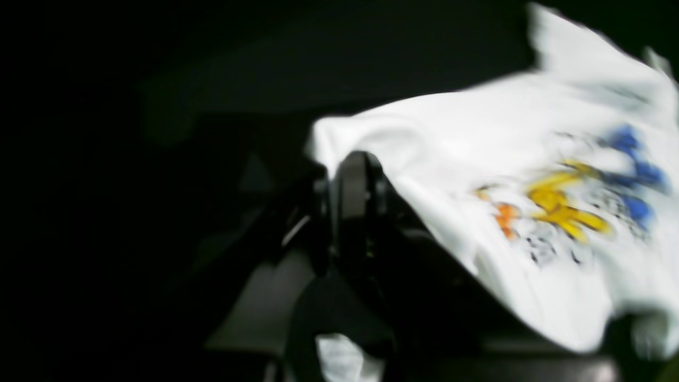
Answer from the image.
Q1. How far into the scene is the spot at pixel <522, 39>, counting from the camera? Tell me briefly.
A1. About 32.4 centimetres from the camera.

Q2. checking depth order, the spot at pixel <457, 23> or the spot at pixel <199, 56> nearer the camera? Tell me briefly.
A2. The spot at pixel <199, 56>, I think.

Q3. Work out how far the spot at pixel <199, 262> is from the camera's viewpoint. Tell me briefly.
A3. Estimated at 22.9 centimetres.

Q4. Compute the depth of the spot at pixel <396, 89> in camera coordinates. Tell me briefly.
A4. Around 28.3 centimetres.

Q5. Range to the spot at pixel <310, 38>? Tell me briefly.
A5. Roughly 26.9 centimetres from the viewpoint.

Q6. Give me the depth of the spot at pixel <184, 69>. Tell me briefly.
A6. Around 24.2 centimetres.

